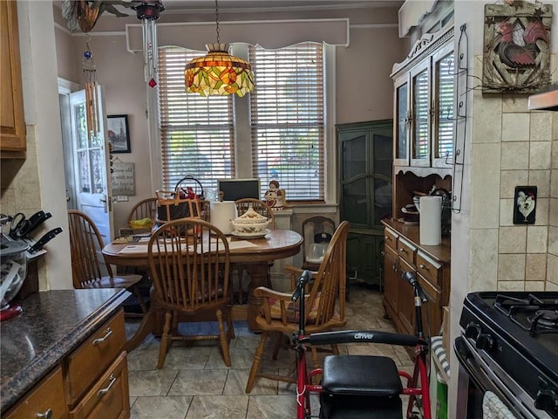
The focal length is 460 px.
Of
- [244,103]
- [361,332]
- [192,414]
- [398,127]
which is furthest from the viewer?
[244,103]

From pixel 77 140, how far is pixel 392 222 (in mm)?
3226

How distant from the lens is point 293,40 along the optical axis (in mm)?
4652

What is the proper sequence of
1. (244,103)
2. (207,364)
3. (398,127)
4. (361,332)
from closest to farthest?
(361,332) → (207,364) → (398,127) → (244,103)

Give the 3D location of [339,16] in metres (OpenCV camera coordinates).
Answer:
(0.62, -1.99, 4.70)

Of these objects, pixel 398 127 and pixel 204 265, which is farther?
pixel 398 127

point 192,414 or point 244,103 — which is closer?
point 192,414

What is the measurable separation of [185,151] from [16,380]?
4042 millimetres

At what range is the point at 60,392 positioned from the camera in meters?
1.27

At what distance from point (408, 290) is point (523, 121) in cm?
153

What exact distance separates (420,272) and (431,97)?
44.0 inches

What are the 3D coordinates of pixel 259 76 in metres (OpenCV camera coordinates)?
(-0.21, -1.41, 4.83)

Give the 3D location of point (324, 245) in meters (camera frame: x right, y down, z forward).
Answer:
(0.46, 0.37, 4.61)

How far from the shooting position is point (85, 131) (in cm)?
448

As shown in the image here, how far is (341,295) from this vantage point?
2654mm

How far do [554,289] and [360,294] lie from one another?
9.12 feet

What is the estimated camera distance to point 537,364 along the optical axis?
1.07 metres

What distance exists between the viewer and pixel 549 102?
1.20 metres

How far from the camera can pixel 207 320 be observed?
11.8 ft

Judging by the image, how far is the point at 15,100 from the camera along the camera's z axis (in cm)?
157

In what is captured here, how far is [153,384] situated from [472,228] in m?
2.10

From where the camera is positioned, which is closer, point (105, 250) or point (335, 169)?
point (105, 250)

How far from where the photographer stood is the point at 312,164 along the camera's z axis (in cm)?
496
